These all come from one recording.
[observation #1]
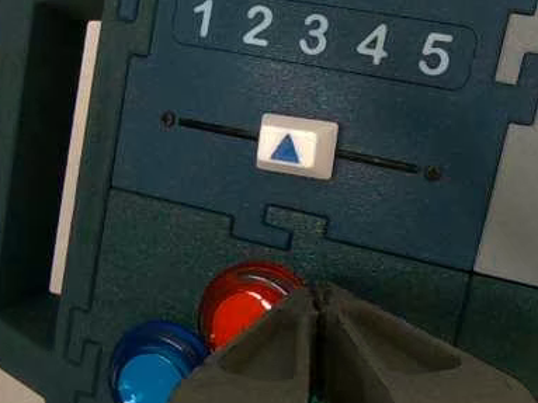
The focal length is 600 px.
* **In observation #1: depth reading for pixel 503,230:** 14.3 cm
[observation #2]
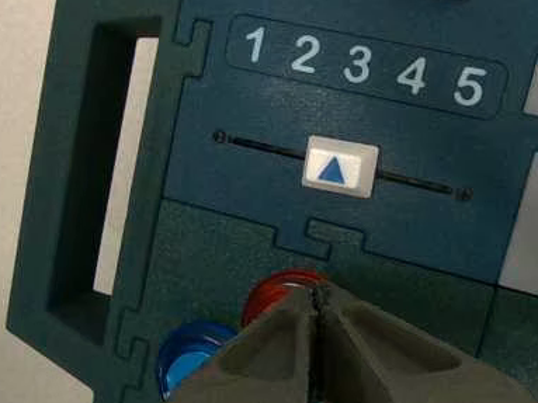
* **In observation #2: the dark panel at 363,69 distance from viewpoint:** 16.3 cm
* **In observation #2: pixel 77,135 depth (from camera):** 19.0 cm
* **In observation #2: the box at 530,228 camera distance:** 15.6 cm
